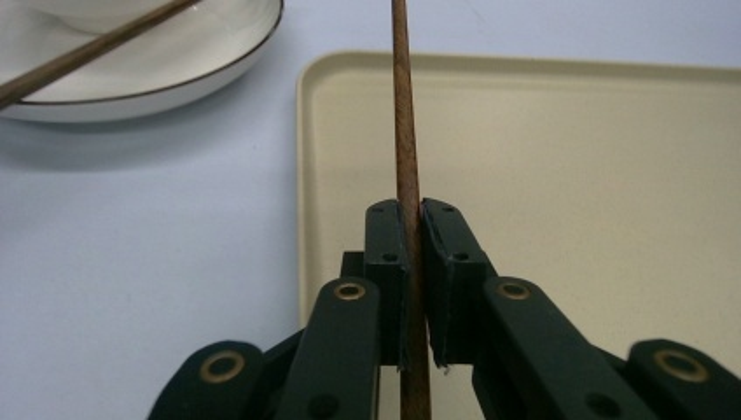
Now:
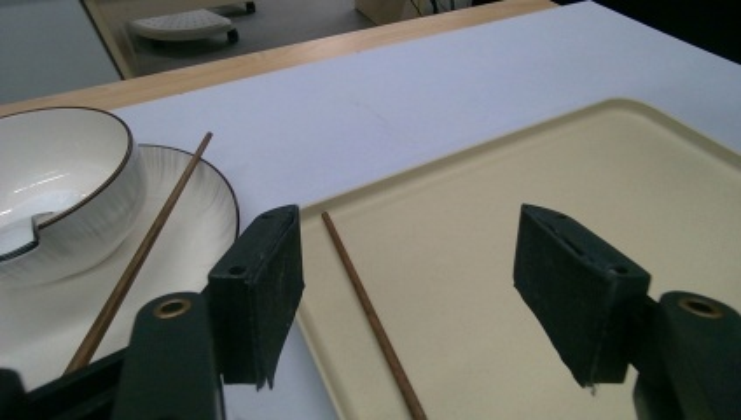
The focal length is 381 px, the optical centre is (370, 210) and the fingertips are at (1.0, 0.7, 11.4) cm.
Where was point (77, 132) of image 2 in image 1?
out of view
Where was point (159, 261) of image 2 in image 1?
[184, 48]
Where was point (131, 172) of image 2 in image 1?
out of view
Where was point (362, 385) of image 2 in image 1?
[341, 236]
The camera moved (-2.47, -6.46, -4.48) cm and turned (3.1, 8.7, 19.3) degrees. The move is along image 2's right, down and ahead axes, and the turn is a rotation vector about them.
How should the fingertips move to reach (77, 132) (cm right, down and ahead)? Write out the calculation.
In image 1: out of view, so can't triangulate
Depth ~ 23.9 cm
Right of the camera ~ -18.6 cm
Down from the camera ~ -5.0 cm
From the fingertips = (right, down, depth) - fingertips = (-18.6, -5.0, 23.9) - (1.0, 0.7, 11.4) = (-19.6, -5.7, 12.5) cm
If I closed now, would that point be between the fingertips? no
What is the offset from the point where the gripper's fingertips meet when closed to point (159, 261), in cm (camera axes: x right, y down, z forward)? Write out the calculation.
In image 1: (184, 48)
Lens distortion: small
Corrected for the turn = (184, 48) rotated by (-3.1, -8.7, -19.3) degrees = (66, 142)
Shift in y = 142 - 261 = -119 px
Pixels from centre = 142 - 210 = -68 px
Depth = (focal length * move down - pixels from centre * move ahead) / shift = (381 * (-6.46) - (-68) * (-4.48)) / (-119) = (-2461.26 - 304.64) / (-119) = -2765.9 / (-119) = 23.2 cm
Right of the camera ~ -13.0 cm
Down from the camera ~ 3.2 cm
From the fingertips = (right, down, depth) - fingertips = (-13.0, 3.2, 23.2) - (1.0, 0.7, 11.4) = (-14.0, 2.5, 11.8) cm
If I closed now, would that point be between the fingertips? no
